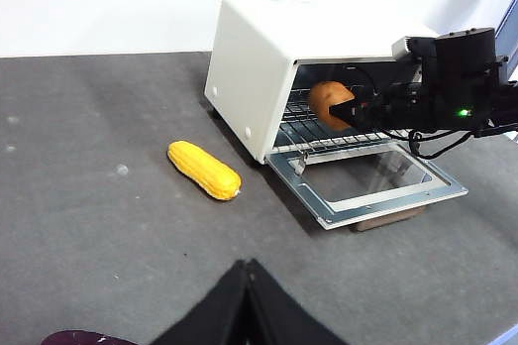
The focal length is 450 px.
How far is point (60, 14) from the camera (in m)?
0.789
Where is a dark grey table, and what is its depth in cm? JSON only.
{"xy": [51, 202], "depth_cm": 55.3}
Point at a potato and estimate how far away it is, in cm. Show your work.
Pixel: (328, 104)
Opposite edges: (326, 123), (334, 82)
Size in pixels = √((334 - 326)² + (123 - 82)²) = 42 px
True size ≈ 6.6 cm
Depth = focal length × true size / size in pixels = 450 × 6.6 / 42 = 70.7 cm
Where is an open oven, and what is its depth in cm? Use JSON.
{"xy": [259, 63], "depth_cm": 62.8}
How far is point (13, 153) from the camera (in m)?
0.603
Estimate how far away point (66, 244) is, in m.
0.511
